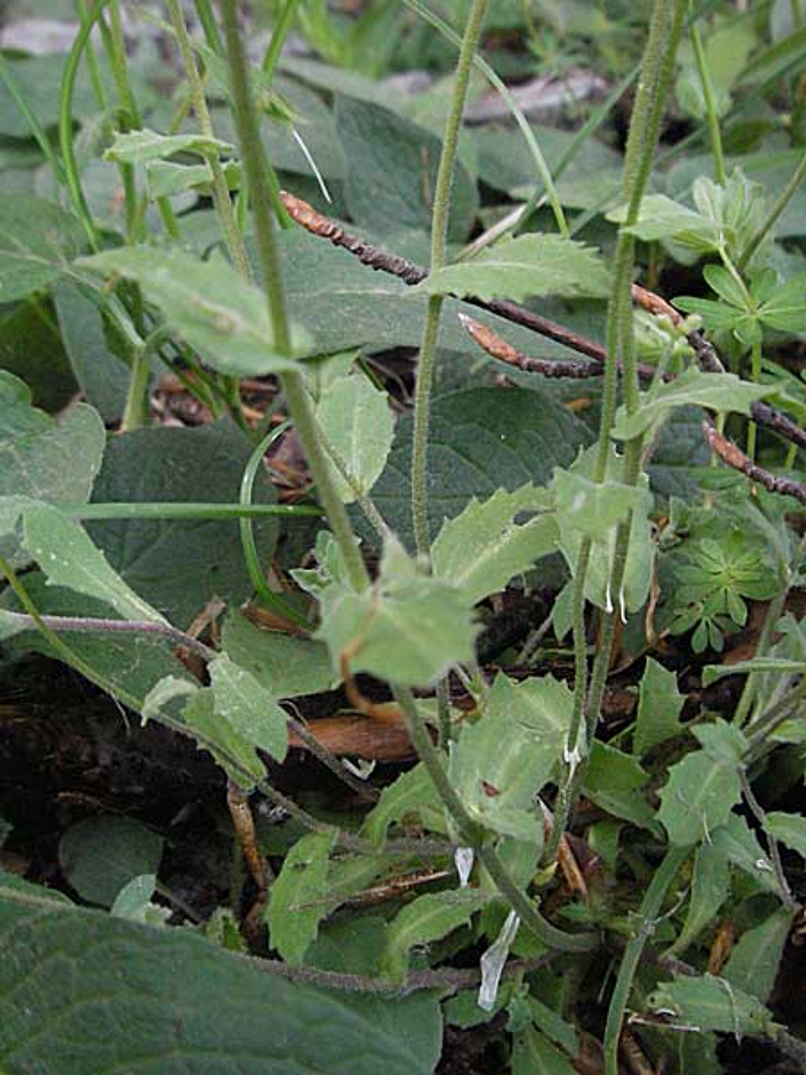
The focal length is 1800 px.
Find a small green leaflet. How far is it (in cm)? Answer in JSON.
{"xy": [205, 307], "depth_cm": 22.2}
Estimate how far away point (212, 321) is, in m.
0.223
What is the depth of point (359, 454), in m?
0.322
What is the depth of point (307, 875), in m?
0.299
